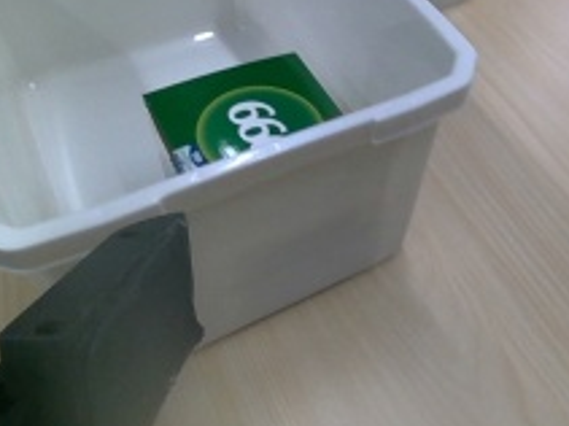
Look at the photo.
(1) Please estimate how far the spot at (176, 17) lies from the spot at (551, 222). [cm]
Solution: 26.6 cm.
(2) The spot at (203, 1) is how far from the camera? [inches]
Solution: 15.3 in.
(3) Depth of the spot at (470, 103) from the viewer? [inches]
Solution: 14.8 in.
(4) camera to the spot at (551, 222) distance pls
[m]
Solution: 0.317 m.
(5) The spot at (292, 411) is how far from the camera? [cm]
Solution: 26.4 cm.
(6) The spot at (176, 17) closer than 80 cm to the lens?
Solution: Yes.
